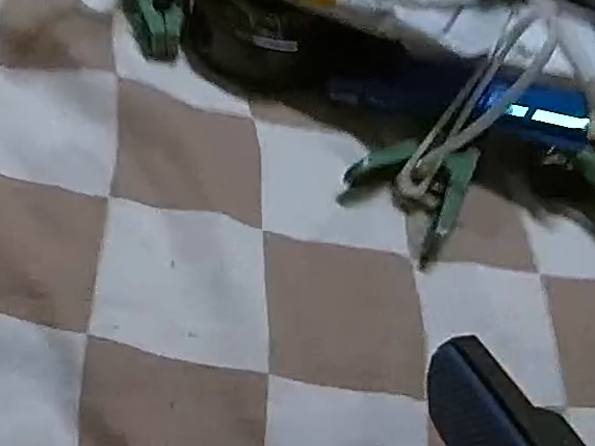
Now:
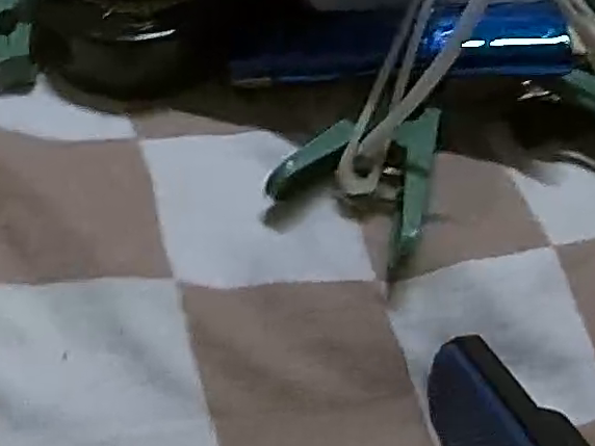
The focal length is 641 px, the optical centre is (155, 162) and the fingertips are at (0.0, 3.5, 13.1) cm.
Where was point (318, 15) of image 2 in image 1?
[407, 60]
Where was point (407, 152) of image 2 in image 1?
[451, 175]
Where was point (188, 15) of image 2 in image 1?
[307, 33]
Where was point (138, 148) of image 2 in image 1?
[254, 126]
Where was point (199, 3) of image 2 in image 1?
[320, 29]
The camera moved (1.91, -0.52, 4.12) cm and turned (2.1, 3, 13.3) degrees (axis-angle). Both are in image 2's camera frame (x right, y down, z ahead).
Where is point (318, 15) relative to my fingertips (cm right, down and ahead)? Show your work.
Match in image 1: (407, 60)
Lens distortion: too large to triangulate
Depth ≈ 13.9 cm
Right of the camera ≈ 3.7 cm
Down from the camera ≈ -3.3 cm
From the fingertips = (right, down, depth) − fingertips = (3.7, -3.3, 13.9) − (0.0, 3.5, 13.1) = (3.7, -6.8, 0.8) cm
Between the fingers? no
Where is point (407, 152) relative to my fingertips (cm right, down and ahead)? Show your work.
Match in image 1: (451, 175)
Lens distortion: too large to triangulate
Depth ≈ 12.1 cm
Right of the camera ≈ 5.0 cm
Down from the camera ≈ -0.2 cm
From the fingertips = (right, down, depth) − fingertips = (5.0, -0.2, 12.1) − (0.0, 3.5, 13.1) = (5.0, -3.7, -1.0) cm
Between the fingers? no
